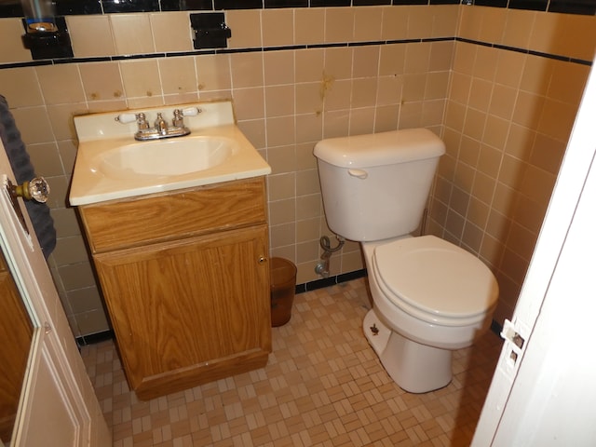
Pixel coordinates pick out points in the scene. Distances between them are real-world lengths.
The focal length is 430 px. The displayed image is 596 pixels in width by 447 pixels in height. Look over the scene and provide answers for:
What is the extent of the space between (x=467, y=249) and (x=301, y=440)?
1025 millimetres

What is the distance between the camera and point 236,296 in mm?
1404

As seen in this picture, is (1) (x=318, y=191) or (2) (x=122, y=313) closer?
(2) (x=122, y=313)

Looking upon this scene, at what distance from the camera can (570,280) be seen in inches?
16.7

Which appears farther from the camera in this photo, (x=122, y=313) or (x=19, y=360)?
(x=122, y=313)

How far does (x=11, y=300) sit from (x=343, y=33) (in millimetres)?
1283

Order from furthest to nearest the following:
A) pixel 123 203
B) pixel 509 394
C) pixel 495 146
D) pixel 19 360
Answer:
pixel 495 146 > pixel 123 203 > pixel 19 360 > pixel 509 394

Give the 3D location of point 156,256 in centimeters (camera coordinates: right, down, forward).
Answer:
(-40, 9, 123)

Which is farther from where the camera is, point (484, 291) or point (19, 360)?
point (484, 291)

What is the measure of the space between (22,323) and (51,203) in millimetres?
738

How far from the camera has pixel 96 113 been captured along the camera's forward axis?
1.38 m

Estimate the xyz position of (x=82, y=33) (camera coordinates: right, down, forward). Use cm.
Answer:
(-63, -55, 126)

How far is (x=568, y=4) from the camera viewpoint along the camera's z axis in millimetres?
1255

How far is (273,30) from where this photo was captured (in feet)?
4.72

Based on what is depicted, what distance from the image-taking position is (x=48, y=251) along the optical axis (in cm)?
127

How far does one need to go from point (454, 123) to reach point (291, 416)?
1.30 metres

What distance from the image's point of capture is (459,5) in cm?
162

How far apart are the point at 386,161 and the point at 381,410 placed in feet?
2.83

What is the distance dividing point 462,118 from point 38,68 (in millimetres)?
1490

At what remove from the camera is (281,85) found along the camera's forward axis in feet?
5.03

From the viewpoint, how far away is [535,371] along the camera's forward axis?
48cm

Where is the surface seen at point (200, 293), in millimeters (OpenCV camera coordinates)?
(-302, 218, 1348)

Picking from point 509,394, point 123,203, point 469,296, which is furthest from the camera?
point 469,296
